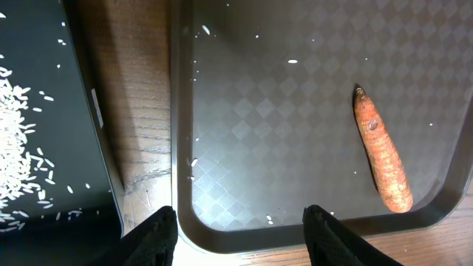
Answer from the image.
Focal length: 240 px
**Left or right: which way must the jaws travel to line up with the black tray at (x=263, y=123)?**
Confirmed: right.

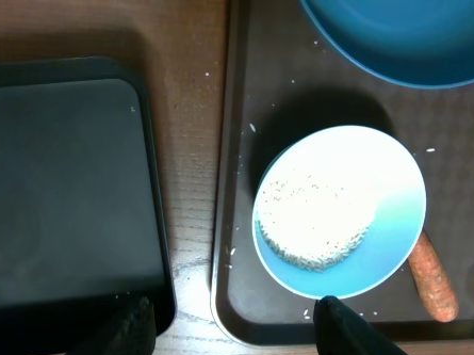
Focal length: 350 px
**Left or right: which way must the jaws travel to line up with the light blue cup at (x=353, y=150)?**
Confirmed: right.

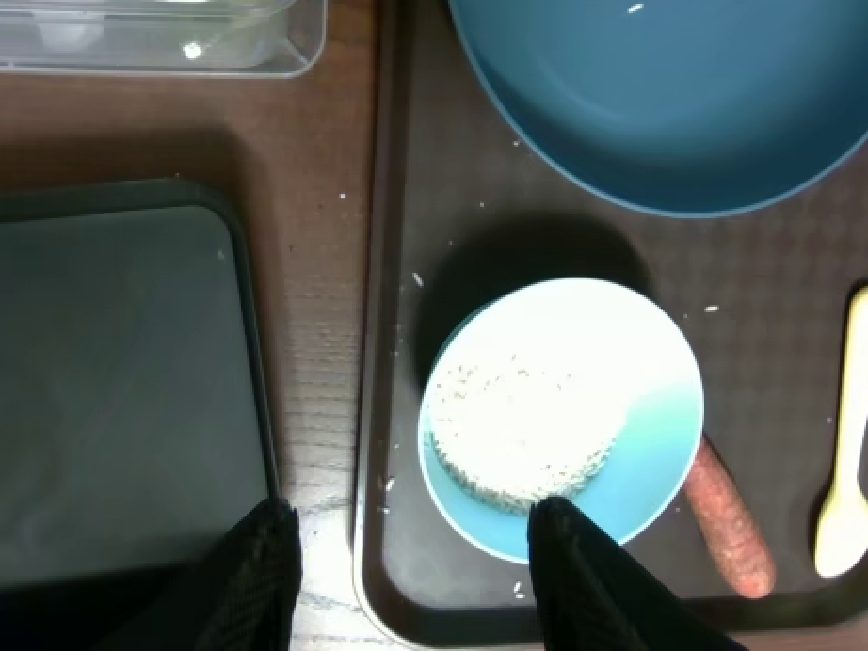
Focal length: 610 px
**Left or right: which way must the jaws travel to line up with the dark blue plate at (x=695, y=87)?**
Confirmed: right.

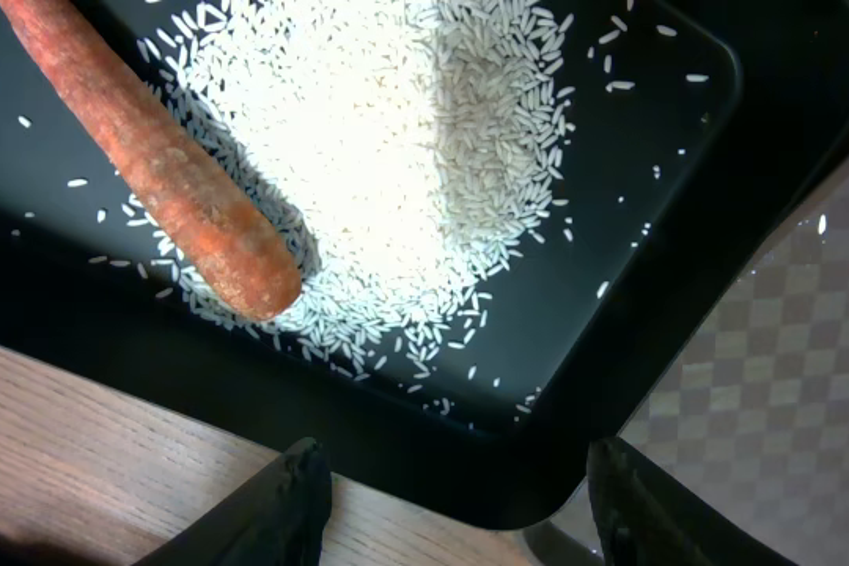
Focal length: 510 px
**Left or right: which way must the jaws travel to line up with the black tray at (x=491, y=478)?**
Confirmed: right.

